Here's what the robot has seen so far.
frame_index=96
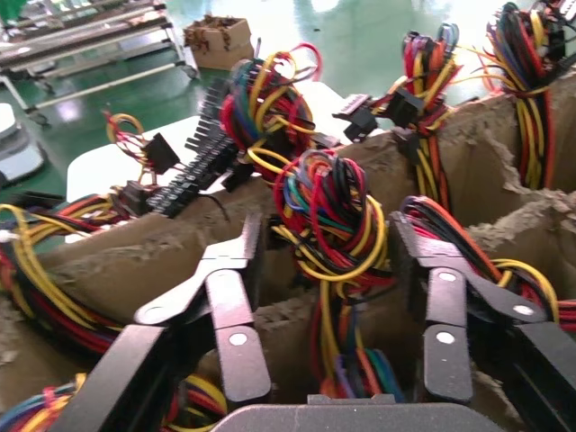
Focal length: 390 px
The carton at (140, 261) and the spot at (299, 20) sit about 3368 mm from each other.
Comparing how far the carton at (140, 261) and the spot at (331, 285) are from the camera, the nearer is the spot at (331, 285).
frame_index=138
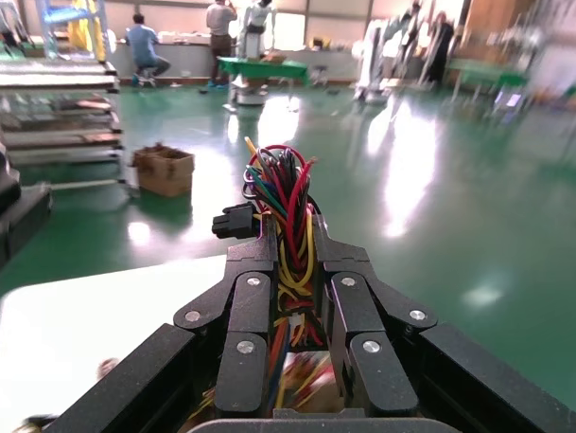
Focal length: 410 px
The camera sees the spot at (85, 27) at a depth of 4298 mm.
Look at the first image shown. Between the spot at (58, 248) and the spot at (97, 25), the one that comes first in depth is the spot at (58, 248).
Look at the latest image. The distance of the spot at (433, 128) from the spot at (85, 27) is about 3890 mm.
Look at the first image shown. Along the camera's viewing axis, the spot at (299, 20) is 3170 mm out.
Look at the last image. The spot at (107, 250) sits 2185 mm from the camera.
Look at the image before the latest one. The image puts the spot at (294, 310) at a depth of 180 mm.
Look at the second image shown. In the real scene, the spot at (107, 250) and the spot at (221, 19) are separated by 4767 mm, point to point.
